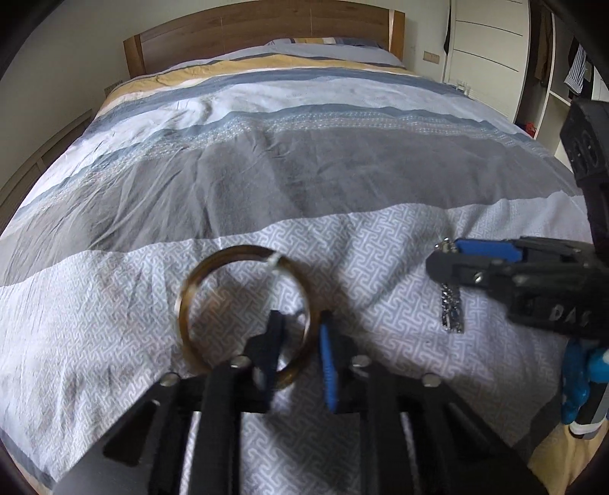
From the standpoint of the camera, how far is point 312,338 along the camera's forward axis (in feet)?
0.331

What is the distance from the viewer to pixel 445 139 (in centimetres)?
25.8

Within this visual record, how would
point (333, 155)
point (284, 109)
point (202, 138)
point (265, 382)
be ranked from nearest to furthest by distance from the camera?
point (265, 382) → point (333, 155) → point (202, 138) → point (284, 109)

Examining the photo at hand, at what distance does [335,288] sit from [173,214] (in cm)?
12.9

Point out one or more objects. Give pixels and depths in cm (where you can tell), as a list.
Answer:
- amber bangle (185, 304)
- duvet (113, 342): 9.1 cm
- wooden headboard (228, 30)

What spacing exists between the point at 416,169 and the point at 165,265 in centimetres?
22.4

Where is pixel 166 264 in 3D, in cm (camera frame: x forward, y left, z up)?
(12.7, 8.3, -0.5)

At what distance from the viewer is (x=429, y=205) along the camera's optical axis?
16.2cm

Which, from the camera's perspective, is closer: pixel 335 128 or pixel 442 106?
pixel 335 128

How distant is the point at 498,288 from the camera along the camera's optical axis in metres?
0.086

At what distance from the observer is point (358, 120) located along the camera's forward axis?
274mm

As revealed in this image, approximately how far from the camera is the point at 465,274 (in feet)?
0.337

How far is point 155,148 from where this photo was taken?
249mm

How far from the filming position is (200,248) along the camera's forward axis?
0.443 ft

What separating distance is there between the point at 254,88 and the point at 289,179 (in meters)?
0.432

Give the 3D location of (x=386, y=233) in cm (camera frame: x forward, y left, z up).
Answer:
(14.1, -5.4, 1.5)

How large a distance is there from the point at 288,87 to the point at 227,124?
265 mm

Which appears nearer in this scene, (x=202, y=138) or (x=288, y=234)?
(x=288, y=234)
